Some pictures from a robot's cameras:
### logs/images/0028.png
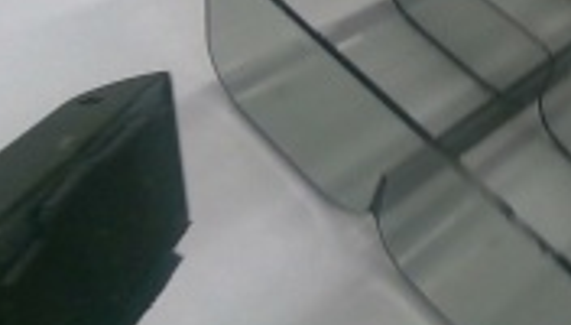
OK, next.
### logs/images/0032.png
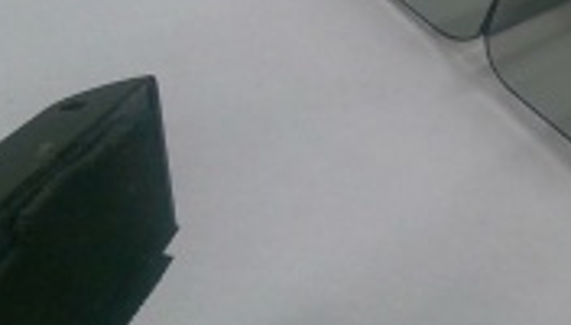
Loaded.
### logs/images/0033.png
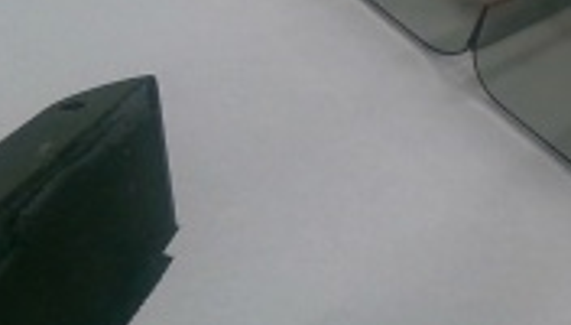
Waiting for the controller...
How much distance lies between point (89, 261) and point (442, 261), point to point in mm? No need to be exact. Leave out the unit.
99

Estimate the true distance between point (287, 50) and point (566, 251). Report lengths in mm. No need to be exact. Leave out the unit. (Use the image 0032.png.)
90

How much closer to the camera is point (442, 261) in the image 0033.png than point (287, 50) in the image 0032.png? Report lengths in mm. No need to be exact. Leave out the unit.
34

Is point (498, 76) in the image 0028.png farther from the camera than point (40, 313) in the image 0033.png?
yes

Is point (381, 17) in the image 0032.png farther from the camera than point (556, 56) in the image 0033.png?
yes

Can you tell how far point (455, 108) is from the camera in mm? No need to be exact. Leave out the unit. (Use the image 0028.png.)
187

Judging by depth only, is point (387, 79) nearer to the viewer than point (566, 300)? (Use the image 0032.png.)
no

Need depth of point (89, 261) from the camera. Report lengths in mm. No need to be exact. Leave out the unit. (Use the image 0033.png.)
79

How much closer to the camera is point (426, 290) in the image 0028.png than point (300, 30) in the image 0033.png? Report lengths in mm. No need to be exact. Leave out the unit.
55

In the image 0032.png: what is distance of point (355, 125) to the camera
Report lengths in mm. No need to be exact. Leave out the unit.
180

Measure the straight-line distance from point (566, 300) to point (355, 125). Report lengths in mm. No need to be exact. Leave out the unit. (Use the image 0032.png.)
67

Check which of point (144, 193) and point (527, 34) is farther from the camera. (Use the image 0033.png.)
point (527, 34)

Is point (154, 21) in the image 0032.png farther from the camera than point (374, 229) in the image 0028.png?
yes

